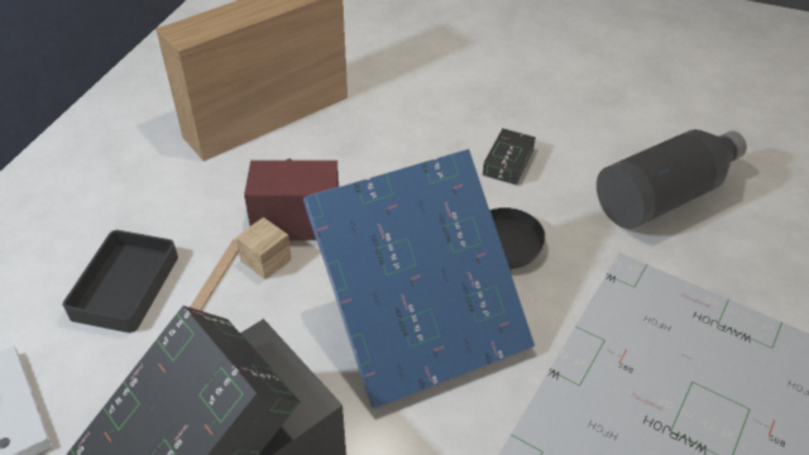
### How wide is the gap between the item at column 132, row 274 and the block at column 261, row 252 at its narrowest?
6.0 cm

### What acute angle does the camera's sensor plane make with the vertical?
46 deg

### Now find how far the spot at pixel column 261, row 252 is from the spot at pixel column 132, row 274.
12.7 cm

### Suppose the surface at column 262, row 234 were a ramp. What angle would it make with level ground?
0 deg

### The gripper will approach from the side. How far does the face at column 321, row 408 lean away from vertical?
89 deg

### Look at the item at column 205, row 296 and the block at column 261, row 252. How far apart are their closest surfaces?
0.7 cm

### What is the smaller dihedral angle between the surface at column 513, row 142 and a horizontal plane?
0 deg

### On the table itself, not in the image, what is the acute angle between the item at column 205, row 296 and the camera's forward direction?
17 deg

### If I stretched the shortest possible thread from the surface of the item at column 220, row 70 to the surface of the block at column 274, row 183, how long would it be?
9.2 cm

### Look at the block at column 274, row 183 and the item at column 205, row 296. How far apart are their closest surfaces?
0.9 cm

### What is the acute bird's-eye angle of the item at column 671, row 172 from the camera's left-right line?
31 deg

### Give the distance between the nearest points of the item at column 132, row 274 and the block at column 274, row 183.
7.1 cm

